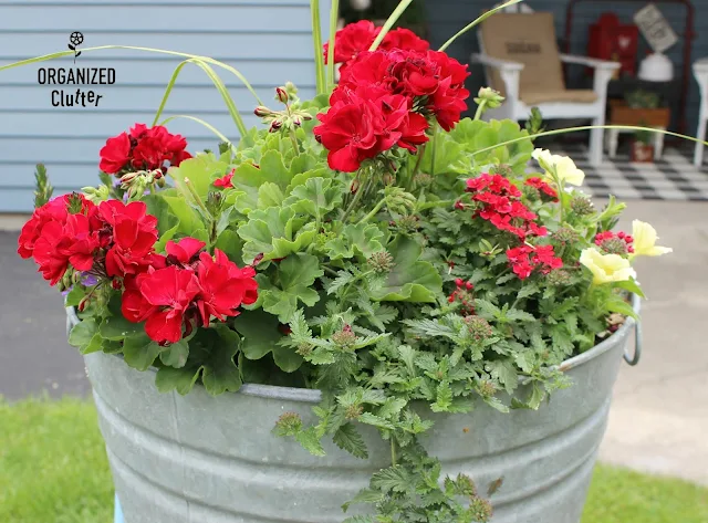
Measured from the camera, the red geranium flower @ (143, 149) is 1.37 m away.
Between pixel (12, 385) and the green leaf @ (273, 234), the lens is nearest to the green leaf @ (273, 234).
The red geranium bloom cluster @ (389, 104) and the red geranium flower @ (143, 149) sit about 0.31 m from each other.
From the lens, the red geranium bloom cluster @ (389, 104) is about 1.21 m away.
